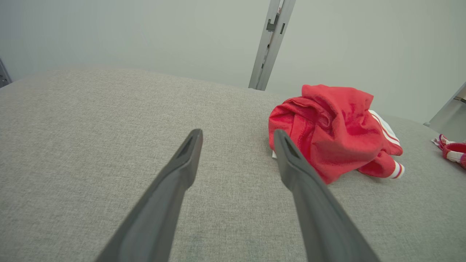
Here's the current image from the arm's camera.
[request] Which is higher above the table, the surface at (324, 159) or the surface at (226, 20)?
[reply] The surface at (226, 20)
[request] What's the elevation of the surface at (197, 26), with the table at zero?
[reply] Roughly 3.9 cm
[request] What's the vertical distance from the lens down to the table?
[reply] Roughly 17.5 cm
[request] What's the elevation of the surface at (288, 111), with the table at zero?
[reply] Roughly 5.5 cm
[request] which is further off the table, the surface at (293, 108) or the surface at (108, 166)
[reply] The surface at (293, 108)
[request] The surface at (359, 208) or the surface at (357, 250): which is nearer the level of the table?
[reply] The surface at (359, 208)
